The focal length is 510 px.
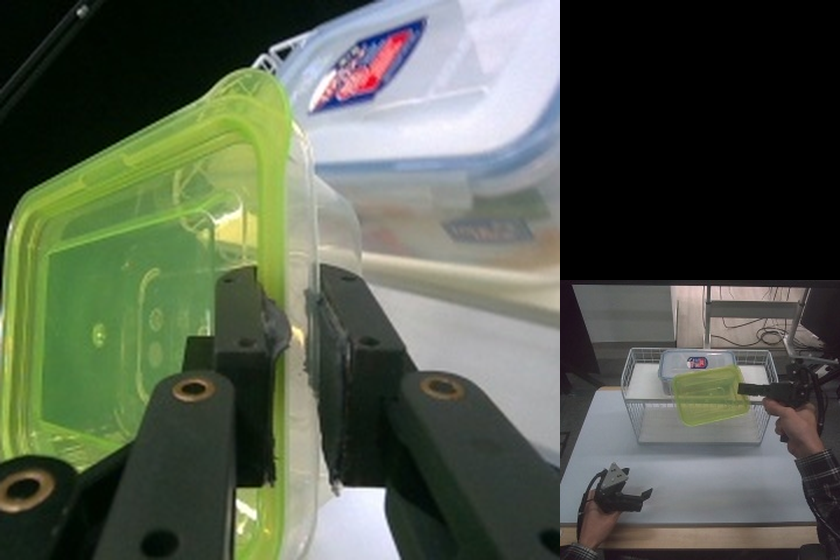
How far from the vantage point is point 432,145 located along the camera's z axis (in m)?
0.17

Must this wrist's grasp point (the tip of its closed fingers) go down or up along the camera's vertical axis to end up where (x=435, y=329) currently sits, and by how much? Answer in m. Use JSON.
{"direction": "down", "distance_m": 0.037}

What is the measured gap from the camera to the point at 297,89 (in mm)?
265

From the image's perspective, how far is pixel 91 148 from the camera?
1093 millimetres

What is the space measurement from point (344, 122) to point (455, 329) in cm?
27.1

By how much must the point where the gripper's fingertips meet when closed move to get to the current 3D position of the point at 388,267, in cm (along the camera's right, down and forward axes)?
(5.1, -1.3, 13.3)

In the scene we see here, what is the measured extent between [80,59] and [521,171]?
3.650ft

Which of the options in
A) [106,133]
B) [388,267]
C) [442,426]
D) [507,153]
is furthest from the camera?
[106,133]

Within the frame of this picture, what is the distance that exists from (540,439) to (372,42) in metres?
0.27

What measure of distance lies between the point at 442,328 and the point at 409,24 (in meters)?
0.28

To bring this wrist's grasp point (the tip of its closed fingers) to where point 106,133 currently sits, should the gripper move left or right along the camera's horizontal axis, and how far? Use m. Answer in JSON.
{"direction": "left", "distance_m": 0.389}

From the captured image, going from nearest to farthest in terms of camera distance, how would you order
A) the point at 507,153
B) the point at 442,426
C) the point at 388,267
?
1. the point at 442,426
2. the point at 507,153
3. the point at 388,267

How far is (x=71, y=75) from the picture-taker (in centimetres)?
104.1

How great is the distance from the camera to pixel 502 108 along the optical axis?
0.16m

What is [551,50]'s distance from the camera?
159 mm

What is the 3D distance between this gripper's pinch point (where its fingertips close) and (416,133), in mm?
97

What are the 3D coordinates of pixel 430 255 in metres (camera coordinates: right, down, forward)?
(0.063, -0.010, 0.221)

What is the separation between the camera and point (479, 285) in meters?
0.21

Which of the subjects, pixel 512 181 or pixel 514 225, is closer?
pixel 512 181

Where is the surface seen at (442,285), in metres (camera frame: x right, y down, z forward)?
(0.069, 0.003, 0.222)

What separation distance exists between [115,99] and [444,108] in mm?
1076

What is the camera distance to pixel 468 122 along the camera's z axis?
0.538ft

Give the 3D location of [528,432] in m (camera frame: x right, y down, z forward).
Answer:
(0.165, 0.102, 0.351)

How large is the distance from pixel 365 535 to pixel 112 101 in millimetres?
1020

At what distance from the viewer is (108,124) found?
3.621 ft

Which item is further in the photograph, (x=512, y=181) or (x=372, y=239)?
(x=372, y=239)

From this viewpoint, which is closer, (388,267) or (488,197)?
(488,197)
